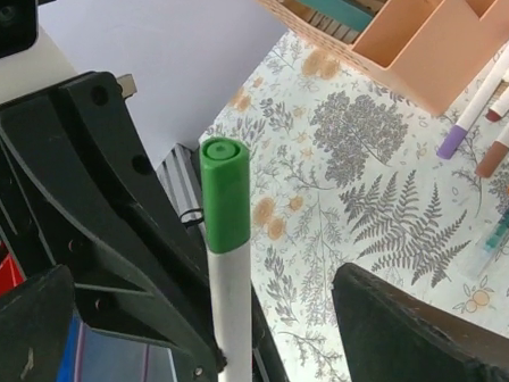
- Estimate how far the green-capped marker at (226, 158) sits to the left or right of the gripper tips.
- 0.006 meters to the right
